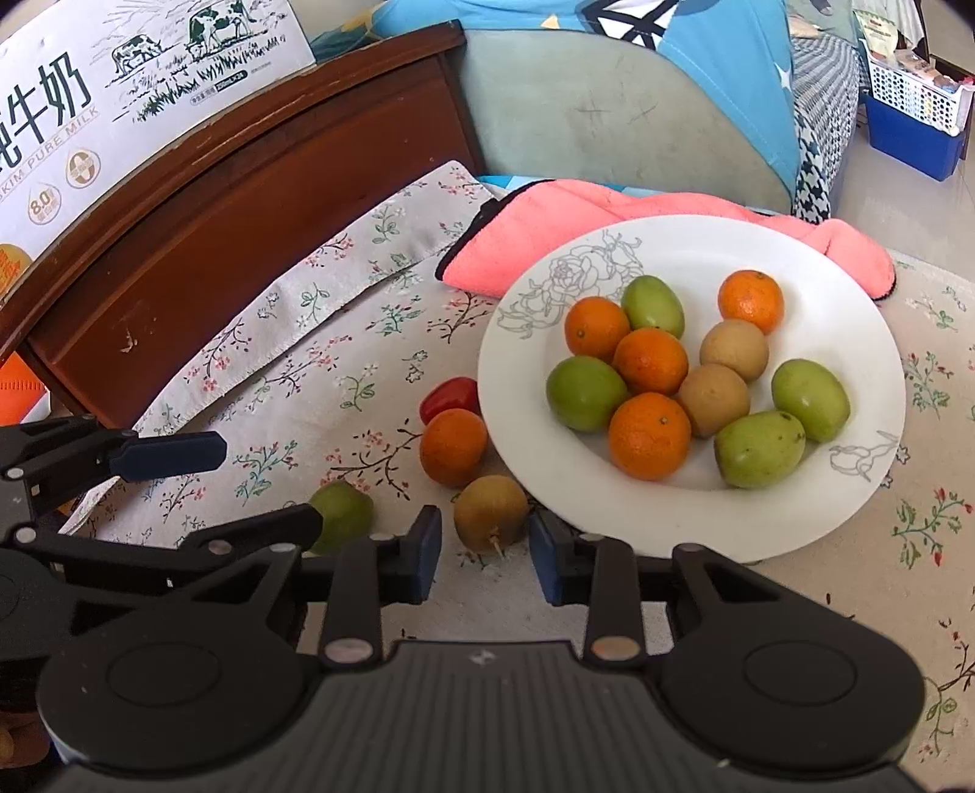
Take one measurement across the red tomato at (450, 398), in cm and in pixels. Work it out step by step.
True size ≈ 2.7 cm
Edges: (420, 404), (477, 394)
Size in pixels = sqrt((477 - 420)^2 + (404 - 394)^2) = 58 px
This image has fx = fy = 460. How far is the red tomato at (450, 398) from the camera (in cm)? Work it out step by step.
Depth = focal length * true size / size in pixels = 460 * 2.7 / 58 = 21.4 cm
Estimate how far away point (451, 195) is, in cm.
38.1
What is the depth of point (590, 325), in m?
0.187
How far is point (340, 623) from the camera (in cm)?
6.2
